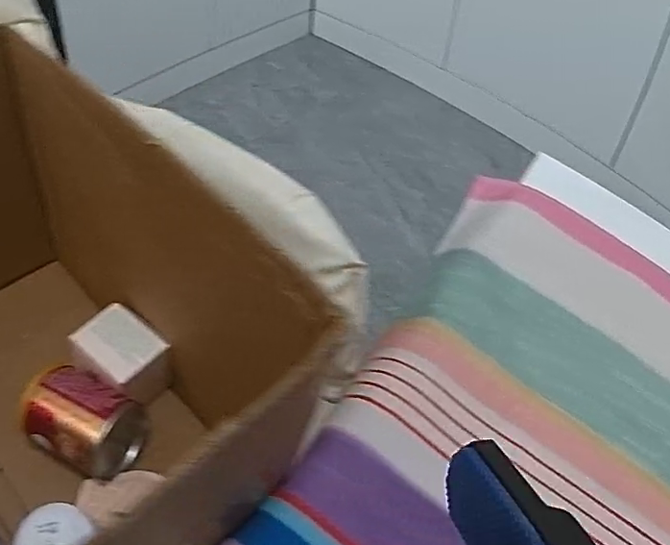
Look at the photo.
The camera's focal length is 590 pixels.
The point at x=452, y=110 is at a depth of 142.7cm.
The point at x=540, y=412 is at a depth of 38.2cm.
The point at x=531, y=191 is at a depth of 52.8cm.
The point at x=348, y=428 is at a depth of 35.4cm.
The point at x=419, y=322 is at a depth of 41.6cm.
The point at x=607, y=406 is at a depth of 39.2cm.
The depth of the point at x=80, y=37 is 103.4cm.
The distance from the point at x=607, y=406 to the point at x=419, y=322 is 15.5cm.
